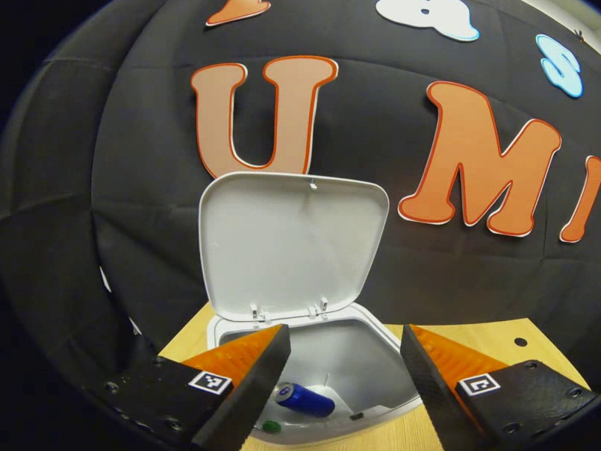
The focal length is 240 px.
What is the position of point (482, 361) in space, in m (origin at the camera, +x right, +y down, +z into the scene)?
(0.078, 0.074, 0.069)

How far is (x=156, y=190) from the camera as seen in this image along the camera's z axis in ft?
1.739

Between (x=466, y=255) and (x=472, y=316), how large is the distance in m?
0.317

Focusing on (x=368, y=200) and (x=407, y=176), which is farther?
(x=407, y=176)

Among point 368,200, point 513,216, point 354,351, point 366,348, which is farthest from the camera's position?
point 513,216

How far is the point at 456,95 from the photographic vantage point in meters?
0.314

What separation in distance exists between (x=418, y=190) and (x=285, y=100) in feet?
1.039

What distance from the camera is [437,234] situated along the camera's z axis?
1.506 feet

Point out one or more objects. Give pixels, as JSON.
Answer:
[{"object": "blue pop can", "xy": [304, 400]}]

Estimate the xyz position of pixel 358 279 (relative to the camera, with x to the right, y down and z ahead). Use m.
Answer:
(0.081, 0.089, 0.329)

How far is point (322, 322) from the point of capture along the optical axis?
1.087 feet

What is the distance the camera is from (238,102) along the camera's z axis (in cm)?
42.3

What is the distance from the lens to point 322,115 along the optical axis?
394mm

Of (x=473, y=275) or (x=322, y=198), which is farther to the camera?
(x=473, y=275)

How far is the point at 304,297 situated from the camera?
31.5 cm

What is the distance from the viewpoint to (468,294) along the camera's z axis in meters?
0.534

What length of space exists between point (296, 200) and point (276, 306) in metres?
0.170

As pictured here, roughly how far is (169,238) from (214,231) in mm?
470
